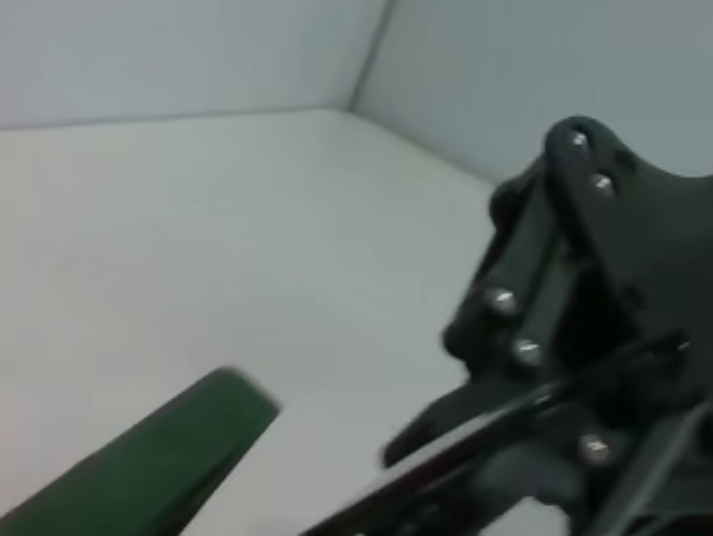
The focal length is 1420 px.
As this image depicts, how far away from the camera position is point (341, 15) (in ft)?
2.833

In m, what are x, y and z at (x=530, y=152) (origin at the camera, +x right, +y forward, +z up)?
(0.109, 0.887, 0.073)

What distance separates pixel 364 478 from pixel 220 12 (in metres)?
0.344

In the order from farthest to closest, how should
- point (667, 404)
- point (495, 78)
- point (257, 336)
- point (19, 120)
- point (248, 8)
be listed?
point (495, 78), point (248, 8), point (19, 120), point (257, 336), point (667, 404)

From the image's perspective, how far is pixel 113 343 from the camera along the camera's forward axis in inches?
19.38

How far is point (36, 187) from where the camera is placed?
595 millimetres

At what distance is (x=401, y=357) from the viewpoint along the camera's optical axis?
576 millimetres

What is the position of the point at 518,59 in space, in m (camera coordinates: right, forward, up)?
(0.101, 0.880, 0.131)

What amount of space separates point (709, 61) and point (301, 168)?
25.5 cm

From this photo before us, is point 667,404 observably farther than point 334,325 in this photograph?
No

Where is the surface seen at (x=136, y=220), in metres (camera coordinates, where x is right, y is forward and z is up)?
(-0.092, 0.605, 0.020)

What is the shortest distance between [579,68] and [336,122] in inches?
6.13

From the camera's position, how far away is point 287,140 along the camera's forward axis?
808mm

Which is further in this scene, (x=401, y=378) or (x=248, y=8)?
(x=248, y=8)

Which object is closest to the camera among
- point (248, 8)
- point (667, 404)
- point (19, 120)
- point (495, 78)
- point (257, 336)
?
point (667, 404)

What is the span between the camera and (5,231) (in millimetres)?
543

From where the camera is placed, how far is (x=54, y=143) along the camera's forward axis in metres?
0.650

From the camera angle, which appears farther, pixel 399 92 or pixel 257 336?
pixel 399 92

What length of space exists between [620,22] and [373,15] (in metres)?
0.161

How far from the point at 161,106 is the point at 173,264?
185mm

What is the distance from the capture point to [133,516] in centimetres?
24.8

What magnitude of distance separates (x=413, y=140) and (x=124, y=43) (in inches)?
11.27

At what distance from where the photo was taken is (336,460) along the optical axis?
1.556ft
